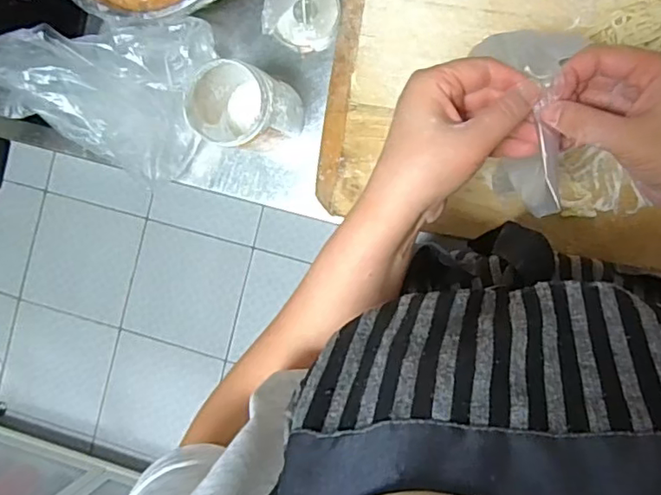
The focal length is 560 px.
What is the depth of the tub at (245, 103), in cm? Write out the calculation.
Edge pixels: (185, 103), (302, 103)
Actual size: about 12.2 cm
Size in the image = 302 - 185 = 117 px
Depth = focal length * actual size / size in the image = 560 * 12.2 / 117 = 58.4 cm
